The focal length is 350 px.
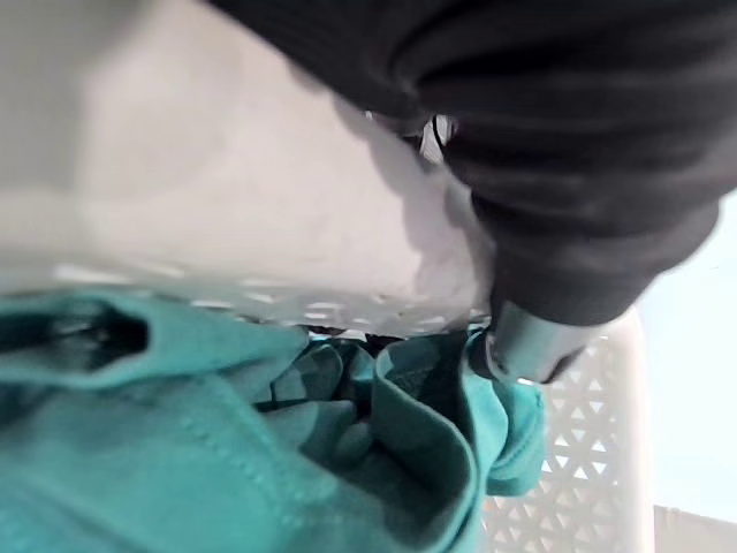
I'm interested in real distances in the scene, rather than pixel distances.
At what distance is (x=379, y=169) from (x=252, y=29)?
0.028 m

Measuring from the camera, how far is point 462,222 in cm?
7.6

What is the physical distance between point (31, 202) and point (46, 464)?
1.74 inches

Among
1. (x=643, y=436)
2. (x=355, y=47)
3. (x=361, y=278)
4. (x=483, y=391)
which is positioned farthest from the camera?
(x=643, y=436)

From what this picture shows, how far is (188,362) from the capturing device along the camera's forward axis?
0.072 meters

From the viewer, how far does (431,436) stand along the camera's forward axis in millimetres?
93

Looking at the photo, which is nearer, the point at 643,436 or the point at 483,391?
the point at 483,391

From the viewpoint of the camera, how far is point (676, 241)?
6.5 centimetres

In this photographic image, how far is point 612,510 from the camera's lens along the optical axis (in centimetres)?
16.1

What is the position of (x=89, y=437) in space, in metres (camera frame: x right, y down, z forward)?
(-0.052, 0.027, 0.063)

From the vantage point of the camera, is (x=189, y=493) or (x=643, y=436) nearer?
(x=189, y=493)

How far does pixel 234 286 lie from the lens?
66 mm

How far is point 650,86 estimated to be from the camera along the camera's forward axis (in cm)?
4.5

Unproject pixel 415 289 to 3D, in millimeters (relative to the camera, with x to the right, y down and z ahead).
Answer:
(9, 1, 79)

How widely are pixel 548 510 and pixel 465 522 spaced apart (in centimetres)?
12.4

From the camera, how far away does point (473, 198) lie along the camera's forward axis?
6.9cm

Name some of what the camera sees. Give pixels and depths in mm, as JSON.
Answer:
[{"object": "teal cloth", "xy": [232, 462], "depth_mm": 74}]
